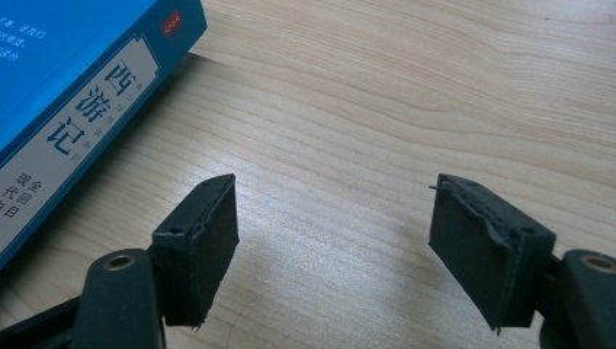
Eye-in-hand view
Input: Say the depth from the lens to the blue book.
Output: About 99 millimeters
